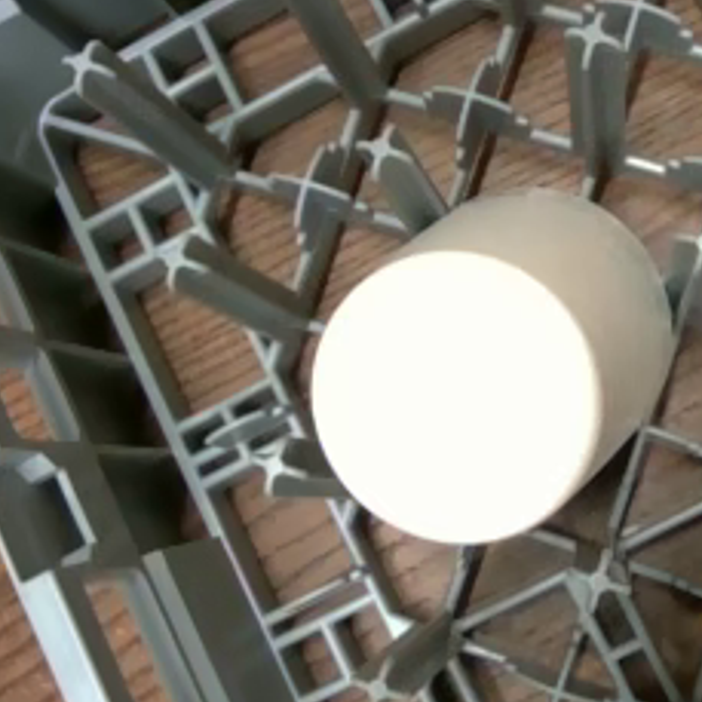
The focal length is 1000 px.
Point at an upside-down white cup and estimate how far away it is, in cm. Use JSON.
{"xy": [492, 369], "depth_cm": 18.3}
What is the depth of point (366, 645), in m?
0.301
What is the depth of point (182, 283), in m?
0.228
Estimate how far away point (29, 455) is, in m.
0.227
